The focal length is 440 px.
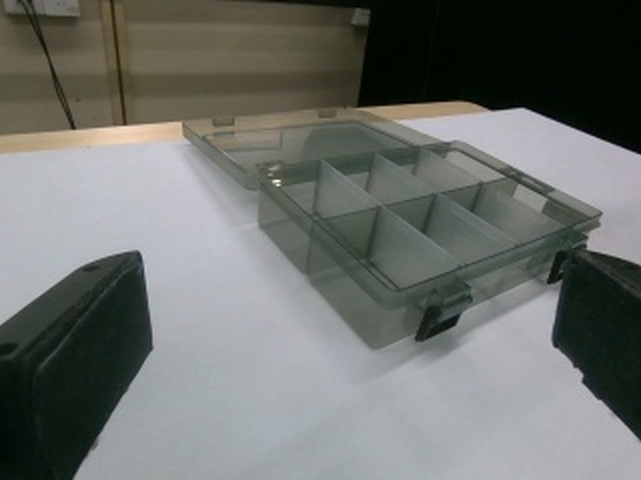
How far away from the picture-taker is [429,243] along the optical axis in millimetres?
232

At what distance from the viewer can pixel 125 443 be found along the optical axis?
16.0 cm

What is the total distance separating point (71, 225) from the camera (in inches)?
10.43

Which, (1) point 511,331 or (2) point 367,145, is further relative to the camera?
(2) point 367,145

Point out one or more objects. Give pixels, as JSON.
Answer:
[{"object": "clear compartment box", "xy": [431, 227]}]

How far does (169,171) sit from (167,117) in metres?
1.298

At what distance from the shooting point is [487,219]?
312 mm

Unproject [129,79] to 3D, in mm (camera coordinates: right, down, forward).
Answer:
(-613, -516, 1371)

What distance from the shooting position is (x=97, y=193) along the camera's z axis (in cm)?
29.8

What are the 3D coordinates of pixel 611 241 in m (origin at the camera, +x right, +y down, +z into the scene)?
(0.232, 0.001, 0.350)

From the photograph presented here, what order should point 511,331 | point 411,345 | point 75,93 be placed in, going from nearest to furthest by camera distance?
point 411,345 < point 511,331 < point 75,93

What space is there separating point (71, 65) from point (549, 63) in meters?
1.313

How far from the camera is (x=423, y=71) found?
1.466 metres

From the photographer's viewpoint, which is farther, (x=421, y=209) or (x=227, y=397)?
(x=421, y=209)

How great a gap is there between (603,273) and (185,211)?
0.865ft

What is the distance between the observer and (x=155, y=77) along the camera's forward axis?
1.416 metres

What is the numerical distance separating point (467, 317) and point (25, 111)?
4.631 ft

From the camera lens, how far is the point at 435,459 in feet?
0.571
